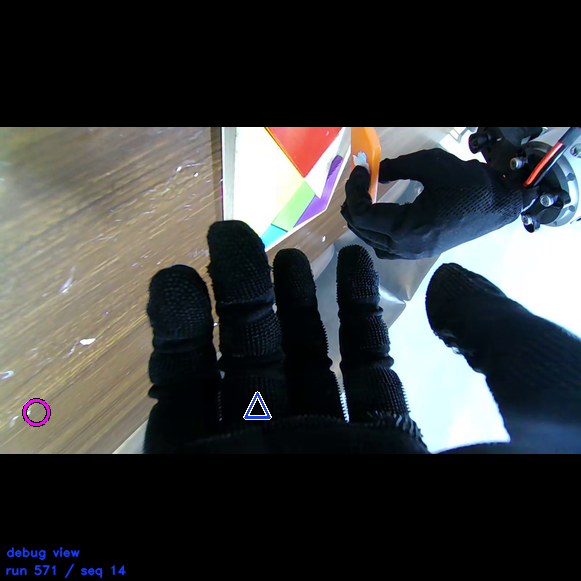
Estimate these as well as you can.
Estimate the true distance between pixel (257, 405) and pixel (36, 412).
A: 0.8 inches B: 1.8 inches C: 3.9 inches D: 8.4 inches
D: 8.4 inches
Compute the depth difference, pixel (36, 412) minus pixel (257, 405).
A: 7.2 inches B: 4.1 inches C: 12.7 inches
B: 4.1 inches
